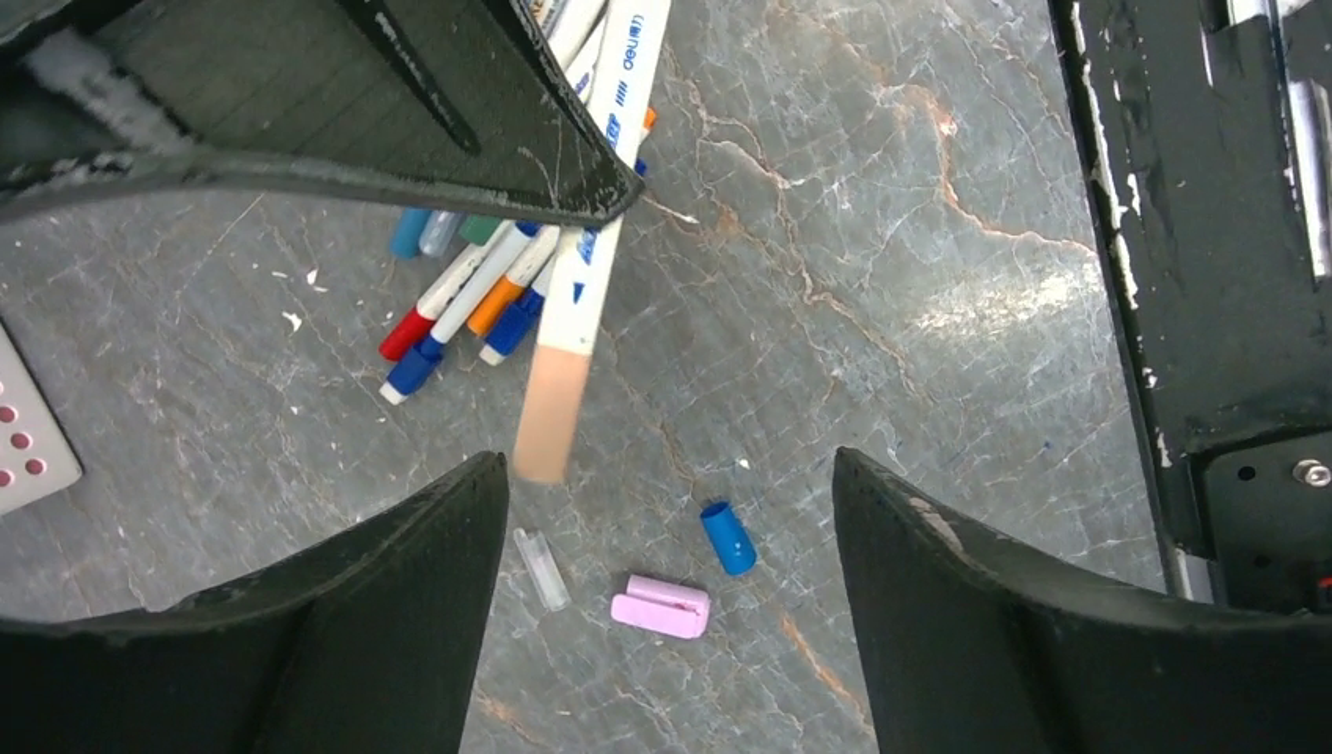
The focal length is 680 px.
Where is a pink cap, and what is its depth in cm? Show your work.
Position in the image: (658, 605)
Edge pixels: (616, 597), (706, 618)
Apparent size = sqrt((706 - 616)^2 + (618 - 597)^2) = 92 px
Physical size: about 4.3 cm
Distance = focal length * physical size / apparent size = 680 * 4.3 / 92 = 31.8 cm
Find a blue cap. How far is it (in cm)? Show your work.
Position in the image: (723, 527)
Edge pixels: (711, 503), (745, 571)
Apparent size = sqrt((745 - 711)^2 + (571 - 503)^2) = 76 px
Physical size: about 3.4 cm
Distance = focal length * physical size / apparent size = 680 * 3.4 / 76 = 30.4 cm
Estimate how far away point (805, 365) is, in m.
0.293
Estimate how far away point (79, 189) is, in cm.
8.7
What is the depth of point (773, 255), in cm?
28.3
